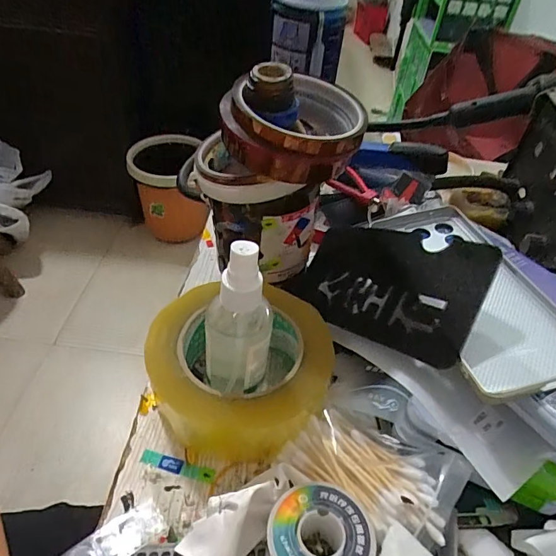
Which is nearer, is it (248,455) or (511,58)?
(248,455)

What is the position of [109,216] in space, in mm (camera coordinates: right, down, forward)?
(-573, -209, 1481)

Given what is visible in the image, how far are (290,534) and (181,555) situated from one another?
0.208ft

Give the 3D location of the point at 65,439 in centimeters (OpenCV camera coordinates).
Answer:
(-47.8, 36.3, 97.9)

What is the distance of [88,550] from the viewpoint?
0.235m

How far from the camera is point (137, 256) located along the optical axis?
5.004ft

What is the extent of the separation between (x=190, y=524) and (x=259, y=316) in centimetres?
12.8

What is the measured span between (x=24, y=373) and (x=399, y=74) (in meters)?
2.007

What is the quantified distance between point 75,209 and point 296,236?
1.334 metres

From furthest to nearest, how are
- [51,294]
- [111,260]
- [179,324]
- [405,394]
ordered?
[111,260] → [51,294] → [179,324] → [405,394]

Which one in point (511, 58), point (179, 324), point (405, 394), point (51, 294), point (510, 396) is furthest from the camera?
point (51, 294)

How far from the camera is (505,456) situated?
248mm

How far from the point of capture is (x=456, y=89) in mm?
786

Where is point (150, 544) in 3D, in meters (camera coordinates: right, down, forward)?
(-0.070, 0.147, 0.241)

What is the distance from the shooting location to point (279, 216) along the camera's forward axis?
1.007 feet

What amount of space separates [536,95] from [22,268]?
1347 mm

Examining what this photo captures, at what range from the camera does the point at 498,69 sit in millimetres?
712

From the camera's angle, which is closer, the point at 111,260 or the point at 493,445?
the point at 493,445

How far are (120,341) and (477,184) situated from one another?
111.4 cm

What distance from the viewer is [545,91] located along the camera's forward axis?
0.467 m

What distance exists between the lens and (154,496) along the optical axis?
263 millimetres

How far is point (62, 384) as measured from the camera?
1.031 m

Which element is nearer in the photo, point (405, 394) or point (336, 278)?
point (405, 394)
